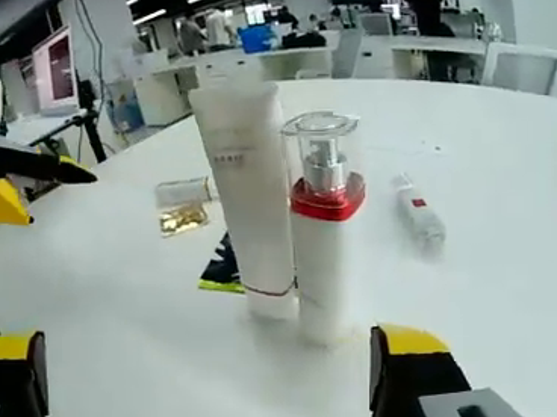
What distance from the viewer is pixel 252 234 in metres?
0.222

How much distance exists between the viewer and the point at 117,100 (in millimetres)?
3789

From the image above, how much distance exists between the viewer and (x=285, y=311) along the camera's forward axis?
26.1 cm

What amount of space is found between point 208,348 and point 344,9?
230.86 inches

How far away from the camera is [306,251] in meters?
0.190

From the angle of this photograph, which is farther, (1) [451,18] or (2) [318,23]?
(2) [318,23]

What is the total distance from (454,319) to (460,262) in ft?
0.240

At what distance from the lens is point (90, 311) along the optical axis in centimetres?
28.2

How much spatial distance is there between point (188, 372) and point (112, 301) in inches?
5.19

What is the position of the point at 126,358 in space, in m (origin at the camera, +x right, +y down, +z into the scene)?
(-0.124, 0.134, 0.232)

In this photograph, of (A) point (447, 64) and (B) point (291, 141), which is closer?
(B) point (291, 141)

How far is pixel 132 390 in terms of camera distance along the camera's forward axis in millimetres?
205

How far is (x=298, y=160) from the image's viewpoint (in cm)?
17.2

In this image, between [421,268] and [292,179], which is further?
[421,268]

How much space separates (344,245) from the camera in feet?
0.583

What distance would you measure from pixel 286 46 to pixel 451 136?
2.446 metres

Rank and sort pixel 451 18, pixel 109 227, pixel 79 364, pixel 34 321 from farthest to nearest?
pixel 451 18 → pixel 109 227 → pixel 34 321 → pixel 79 364

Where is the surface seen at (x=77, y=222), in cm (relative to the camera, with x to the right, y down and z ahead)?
(-32.8, 2.7, 45.4)

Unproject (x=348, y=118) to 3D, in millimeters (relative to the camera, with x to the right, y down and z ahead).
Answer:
(39, -47, 163)

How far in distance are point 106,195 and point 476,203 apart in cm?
59.7

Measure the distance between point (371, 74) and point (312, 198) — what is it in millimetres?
2230

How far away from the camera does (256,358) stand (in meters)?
0.231

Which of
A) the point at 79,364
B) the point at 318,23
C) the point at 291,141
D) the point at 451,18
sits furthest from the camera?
the point at 318,23
